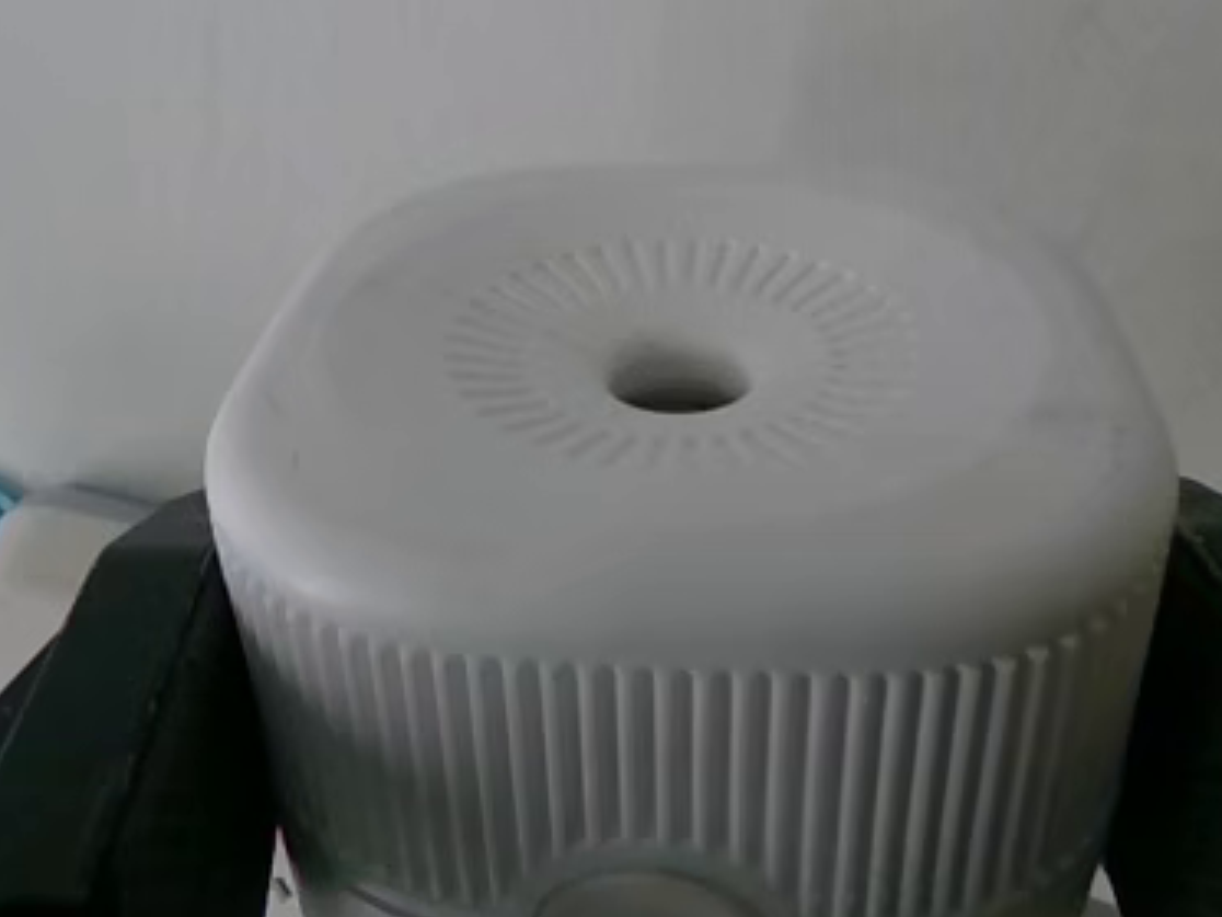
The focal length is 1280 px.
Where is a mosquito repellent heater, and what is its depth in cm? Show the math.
Position in the image: (691, 527)
Endpoints: (227, 574), (1131, 704)
Size in pixels = √((1131 - 227)² + (704 - 574)²) = 913 px
True size ≈ 5.1 cm
Distance = focal length · true size / size in pixels = 1280 · 5.1 / 913 = 7.2 cm
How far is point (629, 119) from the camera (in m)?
0.19
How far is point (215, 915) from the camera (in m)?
0.07
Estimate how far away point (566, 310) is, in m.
0.09
